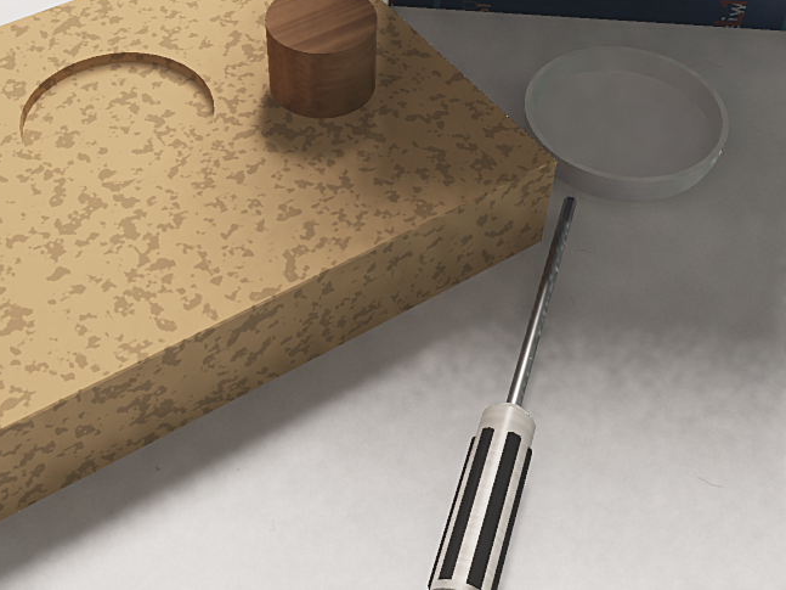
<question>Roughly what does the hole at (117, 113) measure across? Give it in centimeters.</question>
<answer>5</answer>
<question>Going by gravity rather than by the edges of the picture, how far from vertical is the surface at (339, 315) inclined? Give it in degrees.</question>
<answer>0</answer>
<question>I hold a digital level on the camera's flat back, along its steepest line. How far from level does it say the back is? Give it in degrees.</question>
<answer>39</answer>
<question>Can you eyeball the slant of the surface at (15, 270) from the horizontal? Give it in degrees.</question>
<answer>0</answer>
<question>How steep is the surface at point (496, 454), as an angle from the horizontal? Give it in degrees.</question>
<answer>7</answer>
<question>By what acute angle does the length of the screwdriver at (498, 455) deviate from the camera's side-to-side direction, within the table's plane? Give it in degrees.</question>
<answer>73</answer>
